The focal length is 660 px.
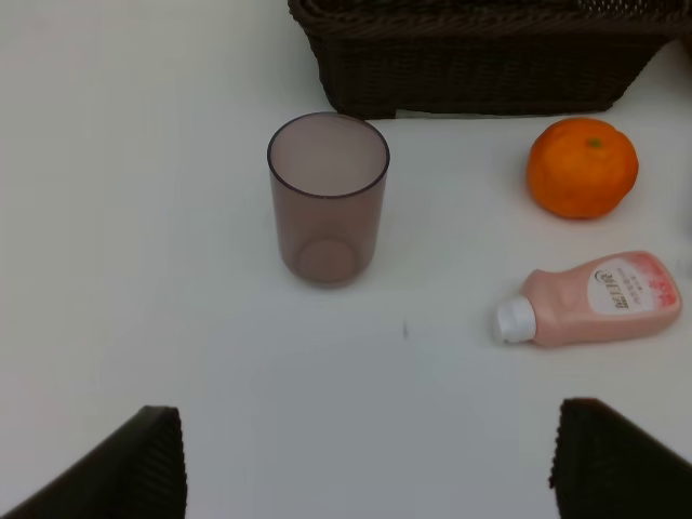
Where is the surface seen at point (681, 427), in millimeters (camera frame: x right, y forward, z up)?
(197, 388, -100)

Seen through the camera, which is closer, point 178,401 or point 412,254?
point 178,401

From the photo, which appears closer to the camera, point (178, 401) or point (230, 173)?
point (178, 401)

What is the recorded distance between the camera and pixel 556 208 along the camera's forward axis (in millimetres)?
475

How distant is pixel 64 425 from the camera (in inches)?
15.12

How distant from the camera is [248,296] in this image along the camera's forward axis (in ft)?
1.438

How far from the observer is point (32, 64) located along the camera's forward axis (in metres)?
0.573

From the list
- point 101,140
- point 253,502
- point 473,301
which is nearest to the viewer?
point 253,502

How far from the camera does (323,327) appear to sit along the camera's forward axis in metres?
0.425

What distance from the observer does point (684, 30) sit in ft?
1.534

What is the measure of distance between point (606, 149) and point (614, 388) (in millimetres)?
164

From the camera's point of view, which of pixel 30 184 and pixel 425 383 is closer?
pixel 425 383

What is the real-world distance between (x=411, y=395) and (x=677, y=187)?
0.273 m

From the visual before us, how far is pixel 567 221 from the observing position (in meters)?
0.482

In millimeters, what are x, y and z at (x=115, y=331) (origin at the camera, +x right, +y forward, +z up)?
(-146, 421, -47)

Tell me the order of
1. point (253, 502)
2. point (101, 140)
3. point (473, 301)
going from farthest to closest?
point (101, 140) → point (473, 301) → point (253, 502)

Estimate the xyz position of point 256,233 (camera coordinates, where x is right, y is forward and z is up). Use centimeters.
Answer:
(-6.2, 47.0, 1.7)

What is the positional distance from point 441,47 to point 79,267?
29.5cm

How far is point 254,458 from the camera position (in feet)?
1.227

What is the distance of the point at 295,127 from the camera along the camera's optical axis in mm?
393

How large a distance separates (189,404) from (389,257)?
0.166 meters

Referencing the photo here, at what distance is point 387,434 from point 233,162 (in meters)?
0.243
